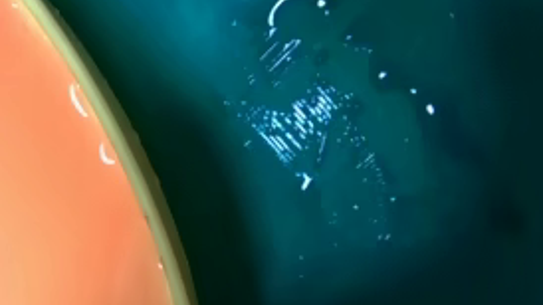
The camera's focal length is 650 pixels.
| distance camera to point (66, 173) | 9 cm. |
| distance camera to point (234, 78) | 8 cm. |
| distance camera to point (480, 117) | 8 cm. |
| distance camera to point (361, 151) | 8 cm. |
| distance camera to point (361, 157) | 8 cm. |
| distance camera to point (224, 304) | 9 cm. |
